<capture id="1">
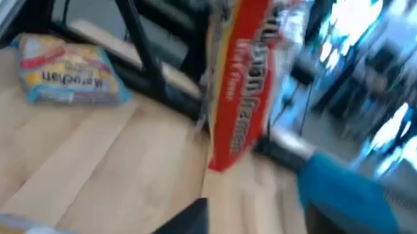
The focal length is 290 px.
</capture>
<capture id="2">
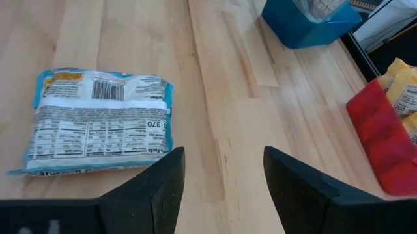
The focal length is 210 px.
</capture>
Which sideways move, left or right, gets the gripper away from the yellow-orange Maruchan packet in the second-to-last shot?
Right

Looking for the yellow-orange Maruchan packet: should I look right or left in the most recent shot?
Right

